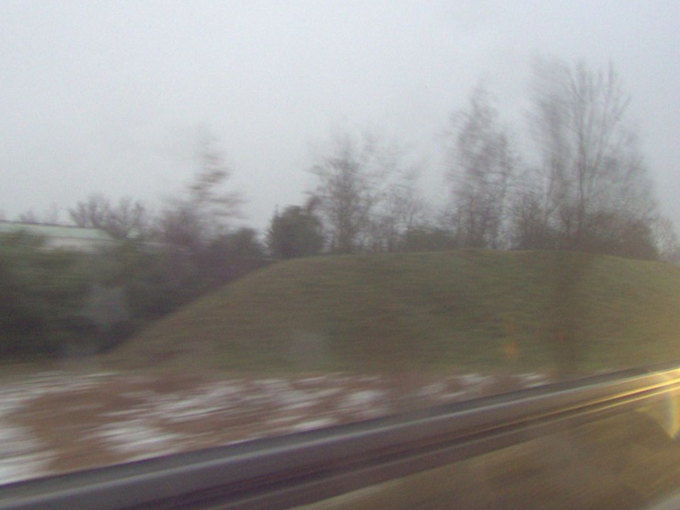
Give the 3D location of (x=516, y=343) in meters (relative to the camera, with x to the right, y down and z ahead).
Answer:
(5.60, 2.80, 22.74)

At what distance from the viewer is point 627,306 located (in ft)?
85.6

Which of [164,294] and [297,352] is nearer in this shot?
[297,352]

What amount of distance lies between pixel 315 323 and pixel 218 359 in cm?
386

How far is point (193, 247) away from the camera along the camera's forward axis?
3060 cm

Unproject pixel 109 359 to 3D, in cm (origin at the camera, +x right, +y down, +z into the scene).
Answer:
(-772, 336, 2129)

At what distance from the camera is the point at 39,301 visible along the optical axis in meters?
23.0

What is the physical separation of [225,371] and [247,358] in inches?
60.8

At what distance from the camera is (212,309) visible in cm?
2317

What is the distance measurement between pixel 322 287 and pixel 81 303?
889 centimetres

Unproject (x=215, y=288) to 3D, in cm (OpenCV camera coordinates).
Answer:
(-525, 135, 2760)

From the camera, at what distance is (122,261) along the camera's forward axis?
24.3 meters

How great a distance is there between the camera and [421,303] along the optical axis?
24.2 metres

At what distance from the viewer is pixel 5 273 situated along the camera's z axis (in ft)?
64.8

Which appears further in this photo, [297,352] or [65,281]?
[65,281]

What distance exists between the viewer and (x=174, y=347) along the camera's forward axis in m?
21.4

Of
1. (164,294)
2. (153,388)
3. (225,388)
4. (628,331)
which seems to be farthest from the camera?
(164,294)

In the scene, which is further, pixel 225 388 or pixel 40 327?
pixel 40 327

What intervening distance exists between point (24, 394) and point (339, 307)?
37.8 feet

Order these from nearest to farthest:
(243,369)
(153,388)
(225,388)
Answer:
(153,388) < (225,388) < (243,369)

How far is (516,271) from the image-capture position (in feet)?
91.0

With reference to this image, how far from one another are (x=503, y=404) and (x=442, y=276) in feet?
42.0

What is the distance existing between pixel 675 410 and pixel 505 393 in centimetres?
443
